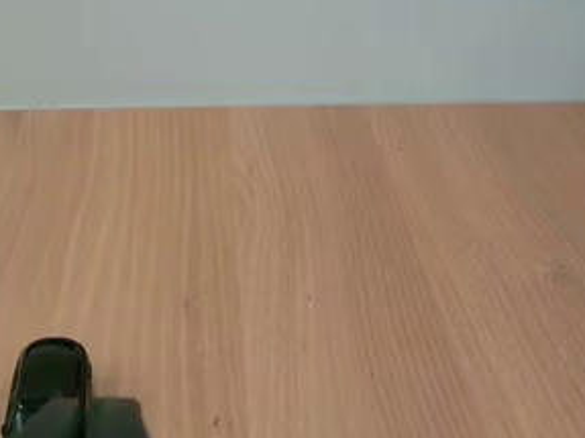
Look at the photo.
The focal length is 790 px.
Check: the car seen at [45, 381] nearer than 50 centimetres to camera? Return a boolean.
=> true
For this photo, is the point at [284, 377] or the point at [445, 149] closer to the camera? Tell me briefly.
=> Closer: the point at [284, 377]
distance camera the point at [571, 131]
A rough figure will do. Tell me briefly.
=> Roughly 48 centimetres.
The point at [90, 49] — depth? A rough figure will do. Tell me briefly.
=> Close to 45 centimetres.
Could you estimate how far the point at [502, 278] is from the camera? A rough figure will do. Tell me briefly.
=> Its depth is about 36 centimetres.
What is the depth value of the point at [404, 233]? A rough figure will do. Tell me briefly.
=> The depth is 39 centimetres.
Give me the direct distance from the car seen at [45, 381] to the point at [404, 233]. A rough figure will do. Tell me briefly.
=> approx 19 centimetres
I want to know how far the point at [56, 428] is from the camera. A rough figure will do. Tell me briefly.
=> Looks like 10 centimetres.
